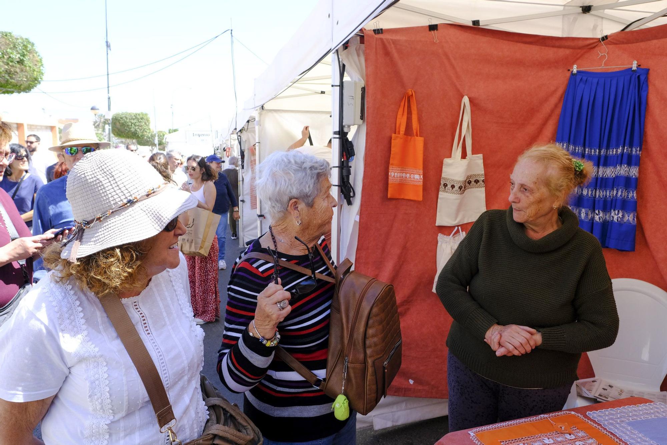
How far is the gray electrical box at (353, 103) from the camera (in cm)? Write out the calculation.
Endpoints: (353, 80), (353, 125)
Physical size: about 28.6 cm
Size in pixels = 125 - 80 = 45 px
Focal length: about 390 px
Distance = focal length * physical size / size in pixels = 390 * 28.6 / 45 = 247.9 cm
